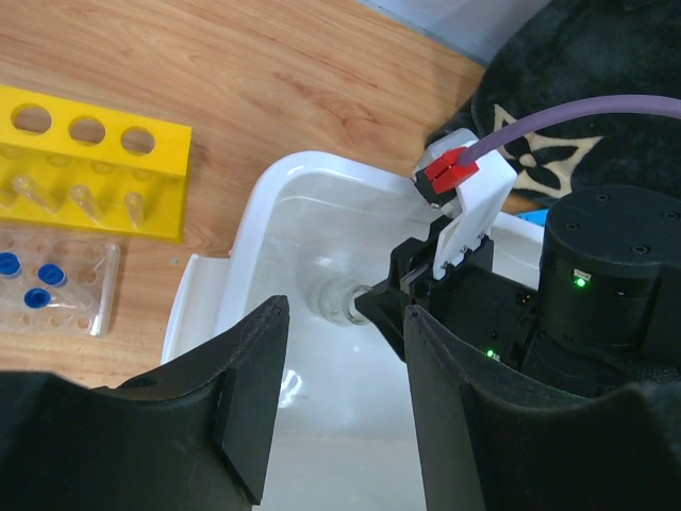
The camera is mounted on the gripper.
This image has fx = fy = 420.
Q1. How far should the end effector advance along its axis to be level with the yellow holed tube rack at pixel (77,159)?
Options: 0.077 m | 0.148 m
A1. 0.148 m

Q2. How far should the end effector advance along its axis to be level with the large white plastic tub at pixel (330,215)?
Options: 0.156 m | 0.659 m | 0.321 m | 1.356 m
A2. 0.156 m

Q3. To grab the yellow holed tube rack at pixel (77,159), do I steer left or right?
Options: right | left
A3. left

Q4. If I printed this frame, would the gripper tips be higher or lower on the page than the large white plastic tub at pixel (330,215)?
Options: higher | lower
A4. lower

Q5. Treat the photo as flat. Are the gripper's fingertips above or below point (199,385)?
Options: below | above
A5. above

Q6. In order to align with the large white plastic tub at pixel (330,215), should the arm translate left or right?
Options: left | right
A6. left

